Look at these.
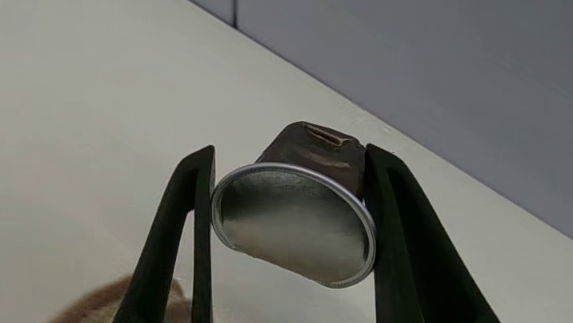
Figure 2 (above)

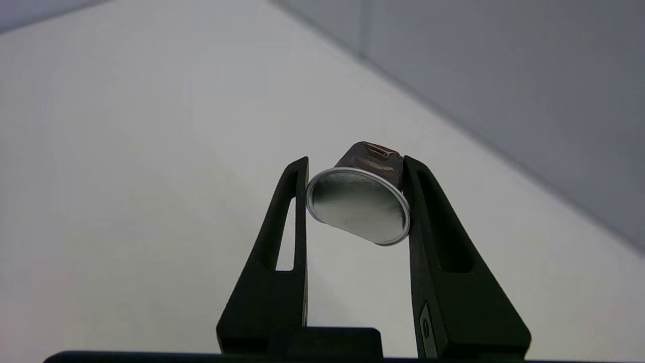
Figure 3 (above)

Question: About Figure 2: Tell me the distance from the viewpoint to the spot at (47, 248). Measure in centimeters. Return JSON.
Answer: {"answer_cm": 22.8}

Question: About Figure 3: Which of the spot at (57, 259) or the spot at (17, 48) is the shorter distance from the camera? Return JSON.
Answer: {"answer": "spot at (57, 259)"}

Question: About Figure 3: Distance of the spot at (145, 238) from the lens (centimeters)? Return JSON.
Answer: {"answer_cm": 30.9}

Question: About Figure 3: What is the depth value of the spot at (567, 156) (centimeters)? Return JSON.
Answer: {"answer_cm": 31.1}

